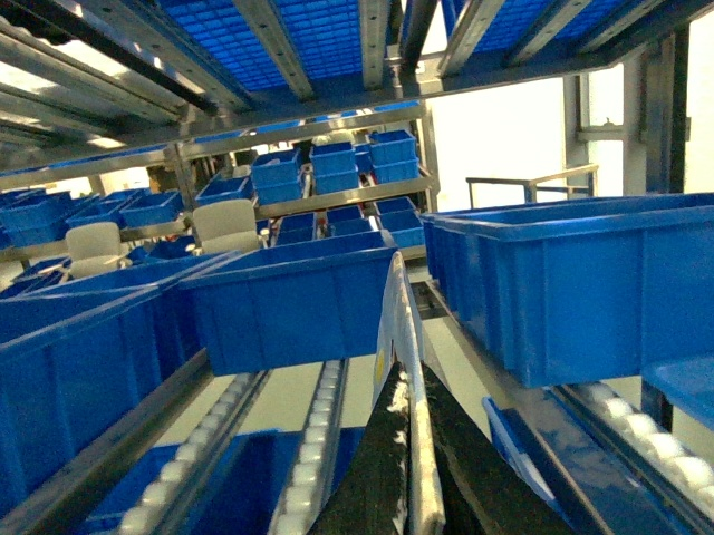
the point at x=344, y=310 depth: 27.8 inches
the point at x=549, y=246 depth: 16.9 inches
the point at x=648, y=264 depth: 17.2 inches
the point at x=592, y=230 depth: 16.5 inches
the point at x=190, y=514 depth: 18.1 inches
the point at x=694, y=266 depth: 17.4 inches
